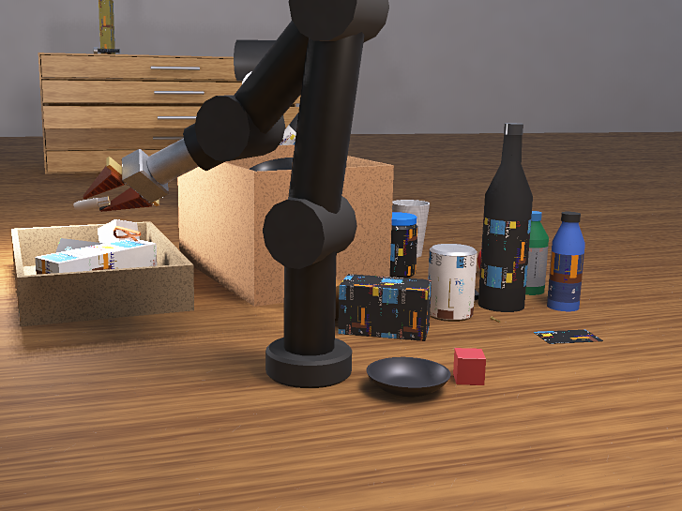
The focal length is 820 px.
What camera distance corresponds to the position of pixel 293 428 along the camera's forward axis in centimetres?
89.3

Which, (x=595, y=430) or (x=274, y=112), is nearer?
(x=595, y=430)

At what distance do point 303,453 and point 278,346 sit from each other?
9.07 inches

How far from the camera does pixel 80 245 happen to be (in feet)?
4.887

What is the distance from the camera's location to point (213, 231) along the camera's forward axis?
147.2 centimetres

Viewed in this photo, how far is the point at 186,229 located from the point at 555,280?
70.9 centimetres

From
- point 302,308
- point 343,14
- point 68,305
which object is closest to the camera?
point 343,14

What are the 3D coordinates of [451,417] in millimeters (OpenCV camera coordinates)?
(125, 183, 930)

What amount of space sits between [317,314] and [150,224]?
70.0cm

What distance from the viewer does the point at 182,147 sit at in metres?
1.090

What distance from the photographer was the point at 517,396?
3.269 feet

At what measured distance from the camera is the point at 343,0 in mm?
886

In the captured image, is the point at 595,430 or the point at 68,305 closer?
the point at 595,430

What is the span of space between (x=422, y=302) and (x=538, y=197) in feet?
4.845

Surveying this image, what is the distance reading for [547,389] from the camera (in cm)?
101.9

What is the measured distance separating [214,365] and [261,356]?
0.224 ft

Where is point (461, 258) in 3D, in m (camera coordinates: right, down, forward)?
(0.183, 0.004, 1.255)

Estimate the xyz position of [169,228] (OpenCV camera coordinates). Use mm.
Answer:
(-408, -65, 1946)

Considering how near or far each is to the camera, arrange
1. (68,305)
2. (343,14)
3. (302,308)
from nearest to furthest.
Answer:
1. (343,14)
2. (302,308)
3. (68,305)

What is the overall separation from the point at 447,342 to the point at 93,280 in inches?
21.14

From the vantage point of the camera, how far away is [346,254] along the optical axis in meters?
1.402

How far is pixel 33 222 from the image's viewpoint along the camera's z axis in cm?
197.6

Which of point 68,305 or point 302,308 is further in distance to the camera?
point 68,305
